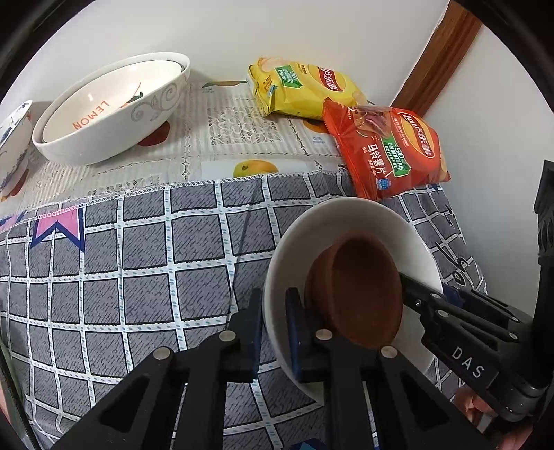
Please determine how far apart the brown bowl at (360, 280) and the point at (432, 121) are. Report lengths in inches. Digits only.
17.9

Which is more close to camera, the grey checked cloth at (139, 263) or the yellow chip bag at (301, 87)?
grey checked cloth

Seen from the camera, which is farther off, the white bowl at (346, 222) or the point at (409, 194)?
point at (409, 194)

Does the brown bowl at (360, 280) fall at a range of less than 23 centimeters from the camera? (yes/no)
yes

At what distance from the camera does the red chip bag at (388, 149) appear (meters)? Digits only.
0.169

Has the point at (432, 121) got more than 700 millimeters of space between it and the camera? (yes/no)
no

